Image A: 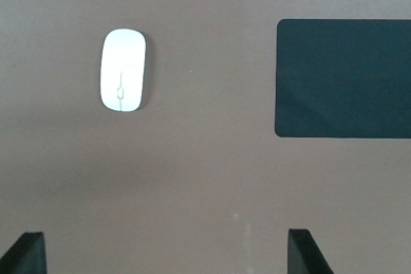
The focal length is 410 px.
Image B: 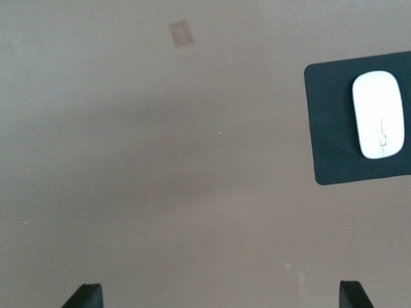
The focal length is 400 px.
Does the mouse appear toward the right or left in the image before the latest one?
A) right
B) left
B
